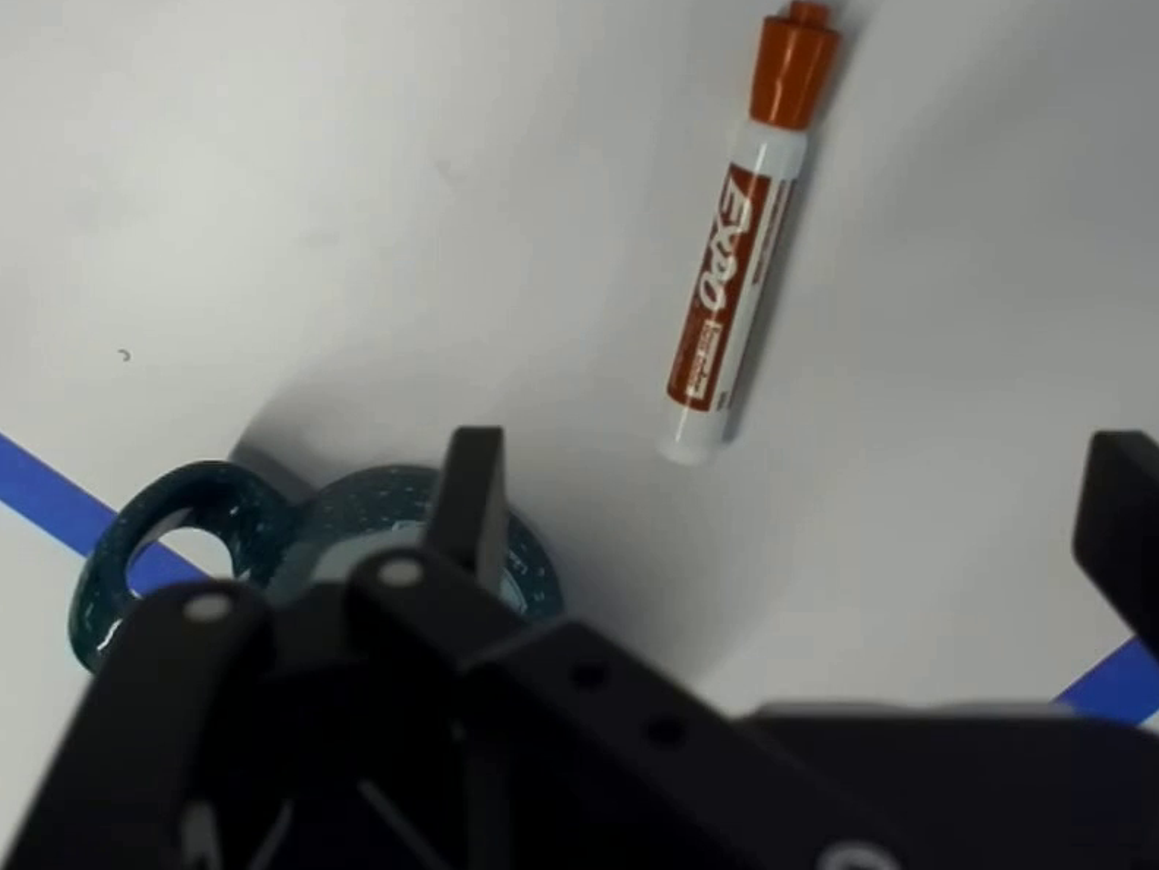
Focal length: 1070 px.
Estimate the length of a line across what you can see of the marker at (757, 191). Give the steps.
Real size ≈ 12.7 cm
Endpoints: (683, 464), (809, 1)
Size in pixels = √((809 − 683)² + (464 − 1)²) = 480 px
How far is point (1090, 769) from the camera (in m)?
0.09
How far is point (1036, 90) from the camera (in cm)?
25.7
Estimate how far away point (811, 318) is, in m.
0.29
